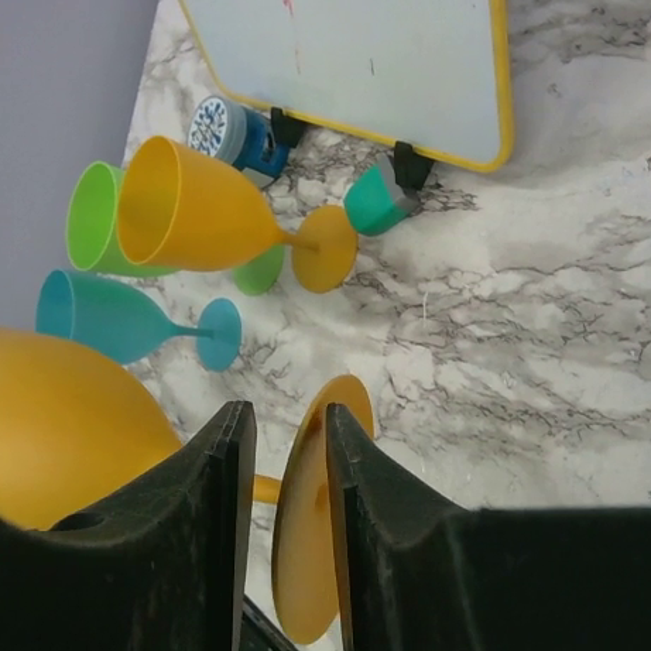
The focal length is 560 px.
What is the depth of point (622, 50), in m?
0.317
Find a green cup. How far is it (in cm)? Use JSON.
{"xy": [89, 191], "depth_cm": 43.4}
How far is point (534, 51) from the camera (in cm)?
35.5
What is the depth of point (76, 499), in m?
0.183
